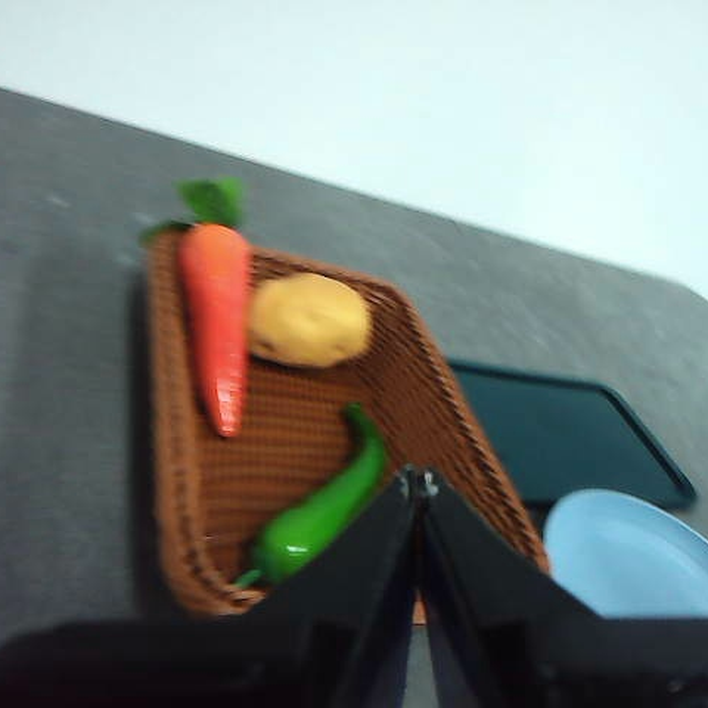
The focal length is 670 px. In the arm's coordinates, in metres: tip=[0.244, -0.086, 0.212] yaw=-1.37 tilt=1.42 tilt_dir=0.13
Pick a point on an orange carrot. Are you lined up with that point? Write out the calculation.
Orange carrot: pixel (217, 322)
Going straight down, the gripper lands: below the image
Error right in the image ≈ -0.070 m
Error up in the image ≈ 0.256 m
Image right, in the arm's axes = (cos(yaw), sin(yaw)) = (cos(-1.37), sin(-1.37)) = (0.199, -0.980)
Image up, in the arm's axes = (-sin(yaw), cos(yaw)) = (0.980, 0.199)
Move = error right × image right + error up × image up = -0.070 × (0.199, -0.980) + 0.256 × (0.980, 0.199) = (0.237, 0.120) m
New position = tip + move = (0.244, -0.086) + (0.237, 0.120) = (0.481, 0.034) m
Length of the move = √(0.237² + 0.120²) = 0.266 m
Lined up (within 0.02 m)? 0.266 ≥ 0.02, so no
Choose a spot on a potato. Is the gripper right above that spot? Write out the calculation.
Potato: pixel (310, 320)
Going straight down, the gripper lands: below the image
Error right in the image ≈ -0.019 m
Error up in the image ≈ 0.289 m
Image right, in the arm's axes = (cos(yaw), sin(yaw)) = (cos(-1.37), sin(-1.37)) = (0.199, -0.980)
Image up, in the arm's axes = (-sin(yaw), cos(yaw)) = (0.980, 0.199)
Move = error right × image right + error up × image up = -0.019 × (0.199, -0.980) + 0.289 × (0.980, 0.199) = (0.279, 0.076) m
New position = tip + move = (0.244, -0.086) + (0.279, 0.076) = (0.523, -0.010) m
Length of the move = √(0.279² + 0.076²) = 0.289 m
Lined up (within 0.02 m)? 0.289 ≥ 0.02, so no
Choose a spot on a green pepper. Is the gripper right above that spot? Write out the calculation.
Green pepper: pixel (322, 506)
Going straight down, the gripper lands: below the image
Error right in the image ≈ 0.017 m
Error up in the image ≈ 0.155 m
Image right, in the arm's axes = (cos(yaw), sin(yaw)) = (cos(-1.37), sin(-1.37)) = (0.199, -0.980)
Image up, in the arm's axes = (-sin(yaw), cos(yaw)) = (0.980, 0.199)
Move = error right × image right + error up × image up = 0.017 × (0.199, -0.980) + 0.155 × (0.980, 0.199) = (0.155, 0.014) m
New position = tip + move = (0.244, -0.086) + (0.155, 0.014) = (0.399, -0.072) m
Length of the move = √(0.155² + 0.014²) = 0.156 m
Lined up (within 0.02 m)? 0.156 ≥ 0.02, so no
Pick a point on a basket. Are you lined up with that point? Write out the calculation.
Basket: pixel (297, 443)
Going straight down, the gripper lands: below the image
Error right in the image ≈ 0.001 m
Error up in the image ≈ 0.230 m
Image right, in the arm's axes = (cos(yaw), sin(yaw)) = (cos(-1.37), sin(-1.37)) = (0.199, -0.980)
Image up, in the arm's axes = (-sin(yaw), cos(yaw)) = (0.980, 0.199)
Move = error right × image right + error up × image up = 0.001 × (0.199, -0.980) + 0.230 × (0.980, 0.199) = (0.226, 0.045) m
New position = tip + move = (0.244, -0.086) + (0.226, 0.045) = (0.470, -0.041) m
Length of the move = √(0.226² + 0.045²) = 0.230 m
Lined up (within 0.02 m)? 0.230 ≥ 0.02, so no
